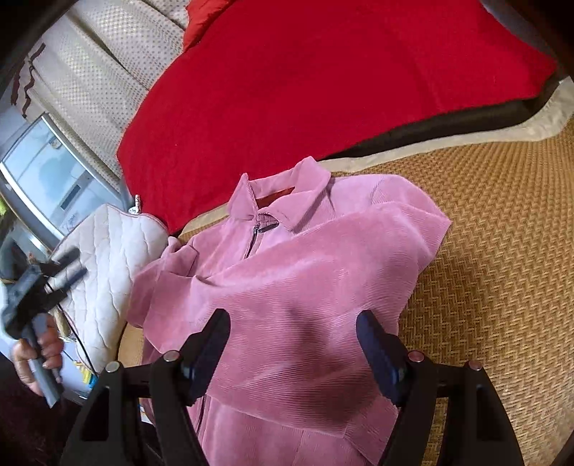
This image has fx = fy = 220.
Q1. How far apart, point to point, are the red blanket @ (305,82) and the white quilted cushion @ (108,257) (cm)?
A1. 85.7 cm

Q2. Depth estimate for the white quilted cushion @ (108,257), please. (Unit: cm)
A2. 62.9 cm

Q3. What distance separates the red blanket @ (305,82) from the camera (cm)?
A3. 31.7 cm

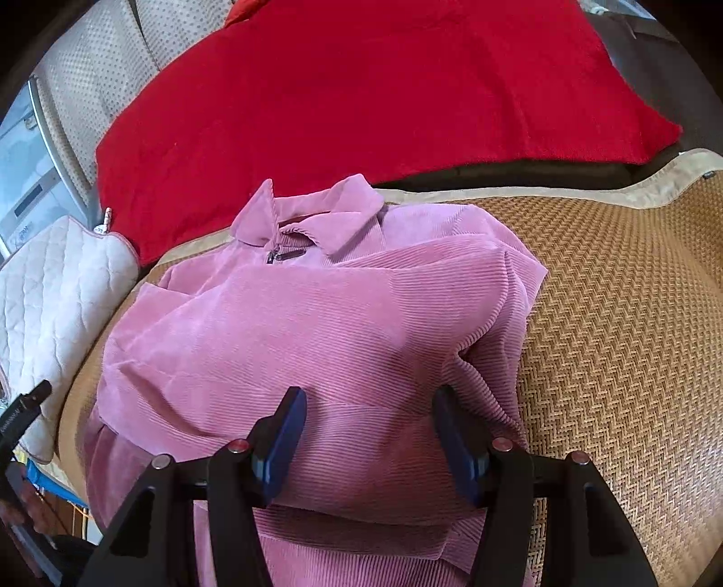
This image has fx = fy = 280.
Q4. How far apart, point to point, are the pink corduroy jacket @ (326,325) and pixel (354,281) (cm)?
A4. 2.8 cm

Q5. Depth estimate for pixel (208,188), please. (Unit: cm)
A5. 40.1 cm

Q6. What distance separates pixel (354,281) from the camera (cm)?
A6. 14.1 cm

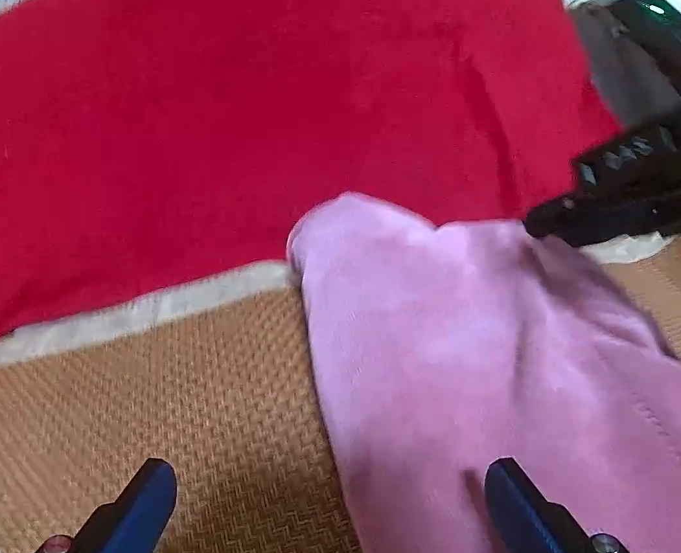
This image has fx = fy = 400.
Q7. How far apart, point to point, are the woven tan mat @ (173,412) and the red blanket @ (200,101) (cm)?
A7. 34.2 cm

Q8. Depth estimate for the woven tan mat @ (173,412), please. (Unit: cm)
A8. 23.9 cm

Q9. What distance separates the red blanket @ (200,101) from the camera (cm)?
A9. 40.6 cm

